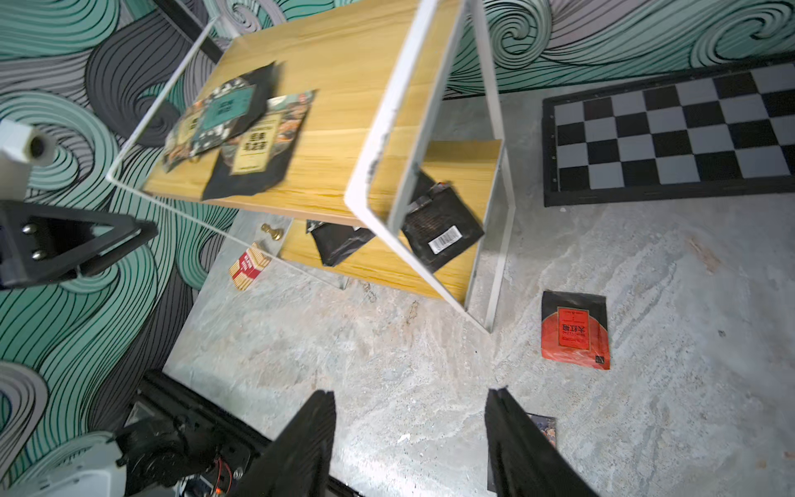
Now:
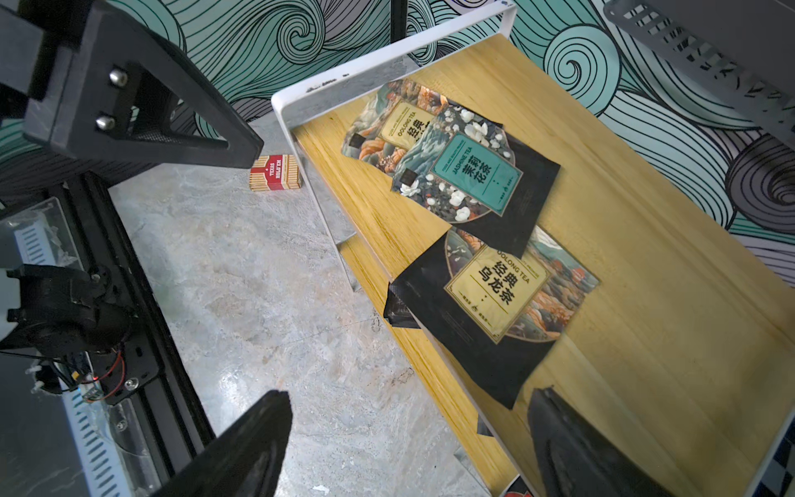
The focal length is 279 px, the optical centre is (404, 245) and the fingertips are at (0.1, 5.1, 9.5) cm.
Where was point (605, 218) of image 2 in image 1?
[316, 58]
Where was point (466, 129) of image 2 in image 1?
[217, 95]
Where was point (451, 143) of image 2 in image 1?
[209, 109]
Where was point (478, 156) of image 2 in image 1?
[225, 100]
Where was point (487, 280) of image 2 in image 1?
[249, 148]
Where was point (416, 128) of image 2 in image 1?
[194, 123]
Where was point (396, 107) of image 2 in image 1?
[182, 125]
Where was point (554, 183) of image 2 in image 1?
[279, 72]
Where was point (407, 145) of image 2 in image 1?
[191, 135]
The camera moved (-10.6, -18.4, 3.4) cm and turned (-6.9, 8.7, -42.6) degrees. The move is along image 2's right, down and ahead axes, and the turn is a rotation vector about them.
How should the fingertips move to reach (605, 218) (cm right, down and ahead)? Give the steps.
Same point in image 1: (316, 58)
Lens distortion: small
Without the rotation = (316, 58) rotated by (6.9, -8.7, 42.6) degrees = (446, -26)
Disparity in y = -26 - 218 = -244 px
Pixels from centre = -26 - 245 = -271 px
Depth = (focal length * move down - pixels from centre * move ahead) / disparity = (279 * (-18.4) - (-271) * 3.4) / (-244) = (-5133.6 - (-921.4)) / (-244) = -4212.2 / (-244) = 17.3 cm
Right of the camera = (x - centre x) * depth / focal length = (605 - 404) * 17.3 / 279 = 12.5 cm
Down from the camera = (y - centre y) * depth / focal length = (218 - 245) * 17.3 / 279 = -1.7 cm
From the fingertips = (right, down, depth) - fingertips = (12.5, -1.7, 17.3) - (0.1, 5.1, 9.5) = (12.4, -6.8, 7.8) cm
If I closed now, would that point be between the fingertips? no
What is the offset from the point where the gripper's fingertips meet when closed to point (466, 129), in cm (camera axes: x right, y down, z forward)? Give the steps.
Same point in image 1: (217, 95)
Lens distortion: small
Without the rotation = (217, 95) rotated by (6.9, -8.7, 42.6) degrees = (332, -90)
Disparity in y = -90 - 129 = -219 px
Pixels from centre = -90 - 245 = -335 px
Depth = (focal length * move down - pixels from centre * move ahead) / disparity = (279 * (-18.4) - (-335) * 3.4) / (-219) = (-5133.6 - (-1139)) / (-219) = -3994.6 / (-219) = 18.2 cm
Right of the camera ~ 4.1 cm
Down from the camera ~ -7.0 cm
From the fingertips = (right, down, depth) - fingertips = (4.1, -7.0, 18.2) - (0.1, 5.1, 9.5) = (4.0, -12.1, 8.7) cm
If I closed now, would that point be between the fingertips? no
